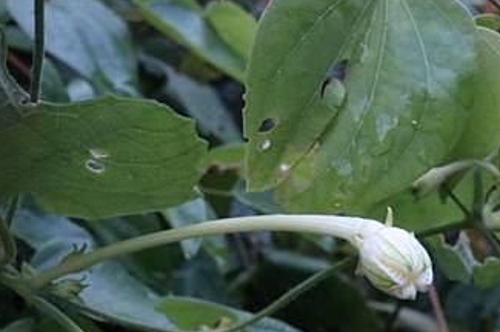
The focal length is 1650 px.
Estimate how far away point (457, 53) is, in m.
0.481
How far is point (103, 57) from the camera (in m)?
0.684
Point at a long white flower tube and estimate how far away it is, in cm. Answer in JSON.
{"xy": [365, 234], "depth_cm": 44.5}
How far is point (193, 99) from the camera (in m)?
0.763
